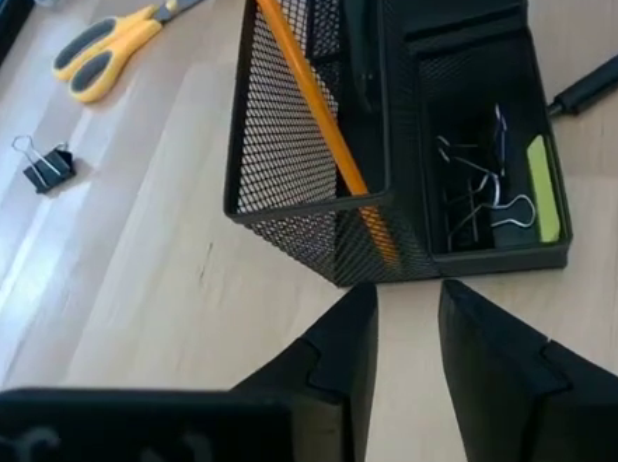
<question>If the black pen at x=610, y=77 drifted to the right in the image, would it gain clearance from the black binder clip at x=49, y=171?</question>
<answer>Yes.</answer>
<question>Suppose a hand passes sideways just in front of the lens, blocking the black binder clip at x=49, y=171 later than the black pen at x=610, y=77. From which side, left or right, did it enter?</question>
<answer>Right.</answer>
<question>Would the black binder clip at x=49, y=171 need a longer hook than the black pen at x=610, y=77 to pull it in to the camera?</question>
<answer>Yes.</answer>
